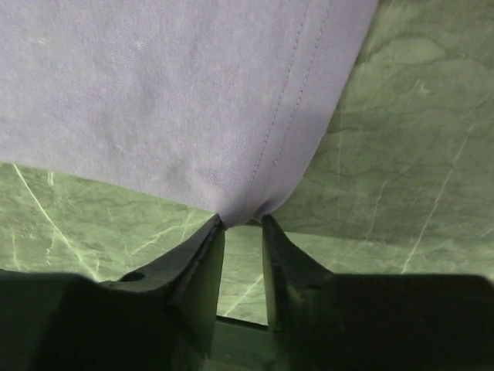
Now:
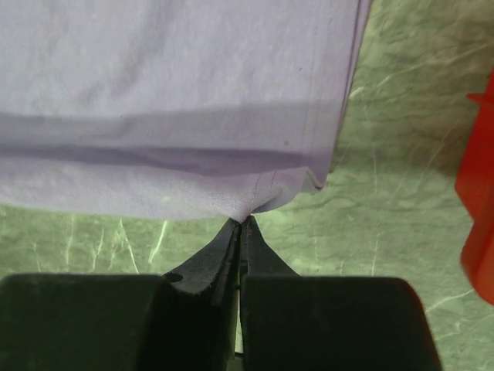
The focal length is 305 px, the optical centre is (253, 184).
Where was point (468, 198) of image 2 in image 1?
out of view
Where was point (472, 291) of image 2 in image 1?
out of view
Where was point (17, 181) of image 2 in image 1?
out of view
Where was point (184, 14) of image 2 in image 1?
out of view
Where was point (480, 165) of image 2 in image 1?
out of view
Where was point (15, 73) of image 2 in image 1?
out of view
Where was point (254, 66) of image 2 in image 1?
out of view
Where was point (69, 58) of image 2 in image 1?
out of view
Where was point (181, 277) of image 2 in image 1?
on the gripper
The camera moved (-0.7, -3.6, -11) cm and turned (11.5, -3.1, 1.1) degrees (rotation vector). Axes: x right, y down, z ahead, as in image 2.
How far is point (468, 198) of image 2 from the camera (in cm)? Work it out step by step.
Match in image 1: out of view, so can't triangulate
Depth by eye: about 15.8 cm
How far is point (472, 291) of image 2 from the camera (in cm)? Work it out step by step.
Match in image 1: out of view, so can't triangulate
Depth by eye: about 21.6 cm
